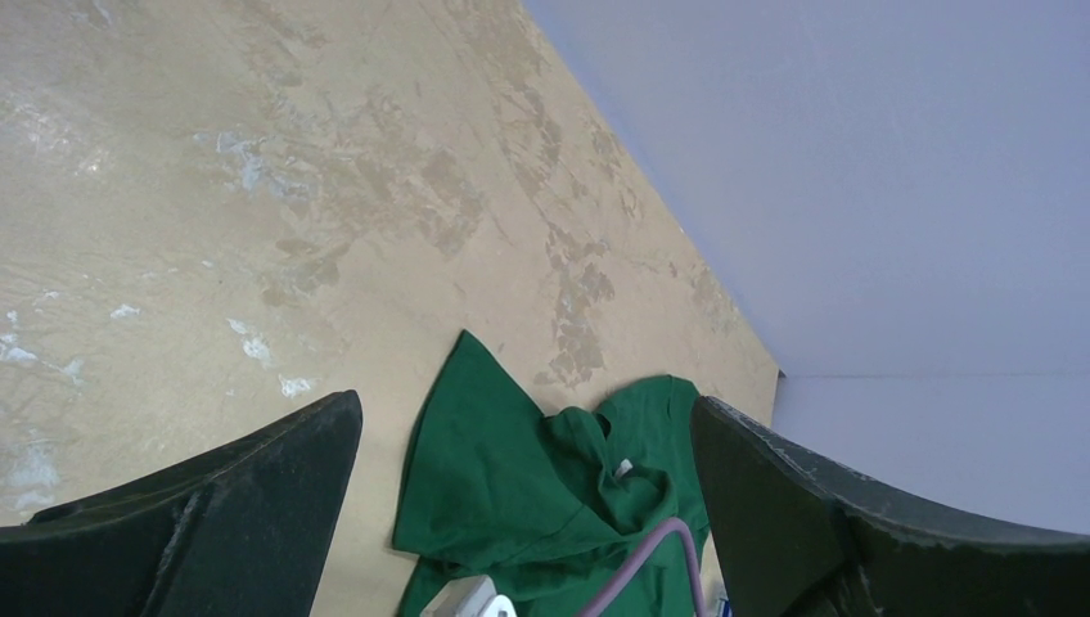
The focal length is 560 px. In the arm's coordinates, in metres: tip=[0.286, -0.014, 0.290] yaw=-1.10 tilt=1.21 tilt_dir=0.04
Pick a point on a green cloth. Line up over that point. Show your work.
Green cloth: pixel (516, 508)
Where the gripper would land: (192, 403)
Error right in the picture: about 0.216 m
Error up in the picture: about -0.078 m
Picture right, in the arm's axes = (cos(yaw), sin(yaw)) = (cos(-1.10), sin(-1.10)) = (0.454, -0.891)
Picture up, in the arm's axes = (-sin(yaw), cos(yaw)) = (0.891, 0.454)
Move = error right * picture right + error up * picture up = 0.216 * (0.454, -0.891) + (-0.078) * (0.891, 0.454) = (0.029, -0.228) m
Goal = tip + move = (0.286, -0.014) + (0.029, -0.228) = (0.315, -0.242) m
Distance to move = sqrt(0.029^2 + (-0.228)^2) = 0.230 m
Lined up to begin with (within 0.02 m)? 0.230 >= 0.02, so no
